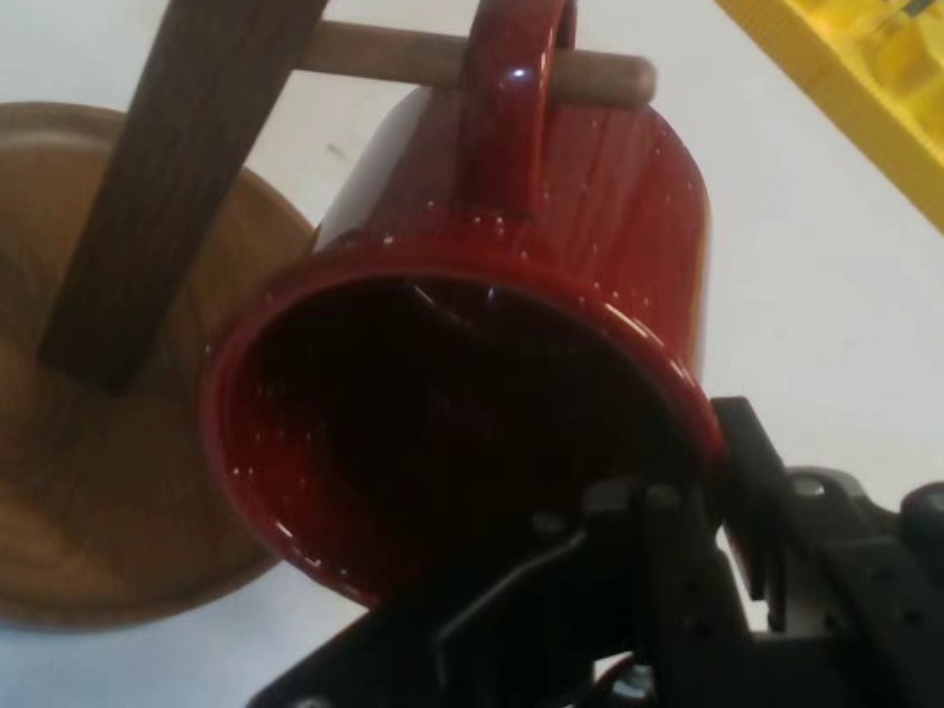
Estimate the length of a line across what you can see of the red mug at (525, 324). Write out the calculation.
Actual size ≈ 10.3 cm
Opposite edges: (329, 584), (672, 131)
Size in pixels = √((672 - 329)² + (584 - 131)²) = 568 px
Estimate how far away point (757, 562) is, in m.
0.15
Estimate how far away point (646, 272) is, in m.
0.16
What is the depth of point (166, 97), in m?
0.19
